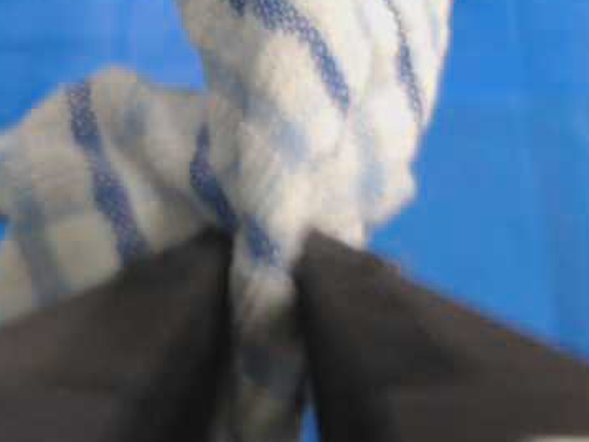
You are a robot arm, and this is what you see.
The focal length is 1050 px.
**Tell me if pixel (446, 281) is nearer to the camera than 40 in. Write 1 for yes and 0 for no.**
1

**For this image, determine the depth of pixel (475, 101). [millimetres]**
Approximately 701 mm.

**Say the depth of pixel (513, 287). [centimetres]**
Approximately 61.5 cm.

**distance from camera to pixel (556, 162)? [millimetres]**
Approximately 667 mm.

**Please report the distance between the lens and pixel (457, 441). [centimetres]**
Approximately 8.9 cm.

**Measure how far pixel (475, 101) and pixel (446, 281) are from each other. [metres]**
Approximately 0.144 m.

